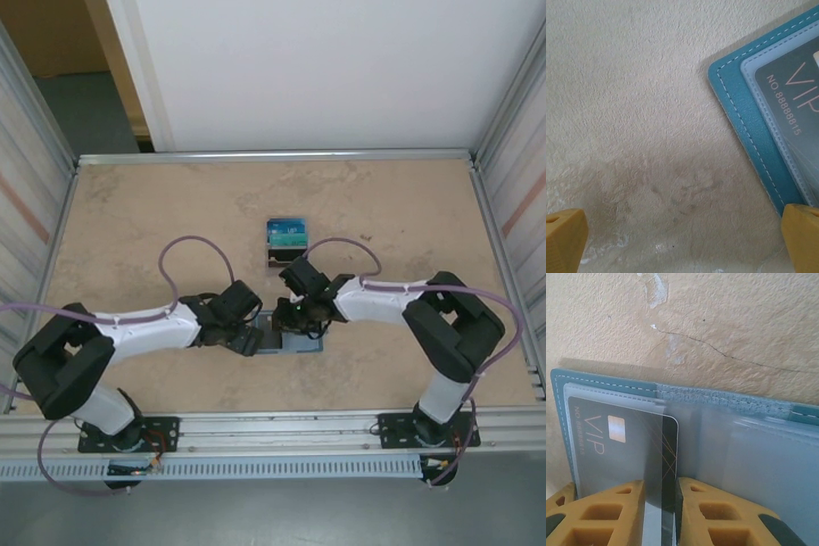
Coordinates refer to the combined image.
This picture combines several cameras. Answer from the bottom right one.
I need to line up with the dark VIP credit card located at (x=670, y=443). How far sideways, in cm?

Right: 0.3 cm.

